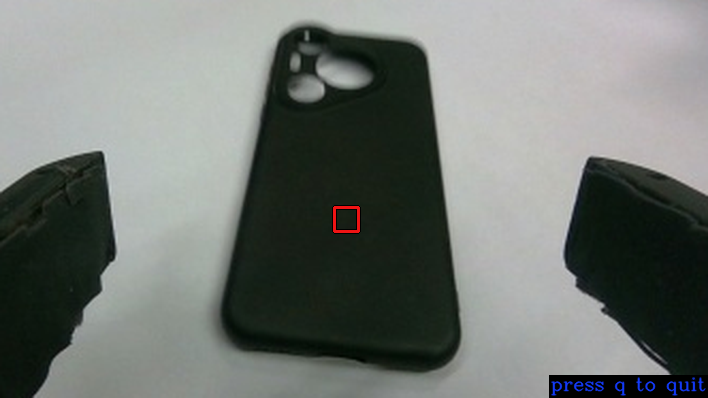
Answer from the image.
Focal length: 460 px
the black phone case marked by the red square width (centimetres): 7.6
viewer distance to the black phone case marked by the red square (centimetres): 17.0
